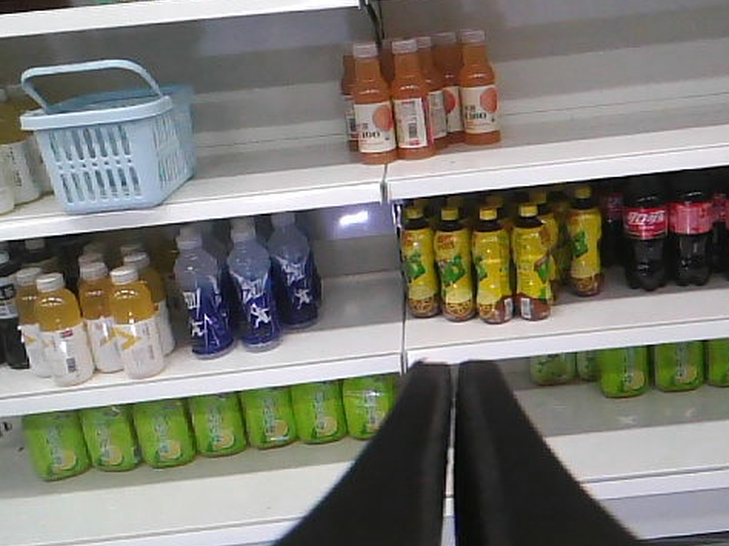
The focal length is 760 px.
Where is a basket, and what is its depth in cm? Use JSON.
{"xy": [108, 145], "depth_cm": 110.3}
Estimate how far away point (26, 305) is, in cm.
126.8
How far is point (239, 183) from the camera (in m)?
1.25
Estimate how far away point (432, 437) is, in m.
0.08
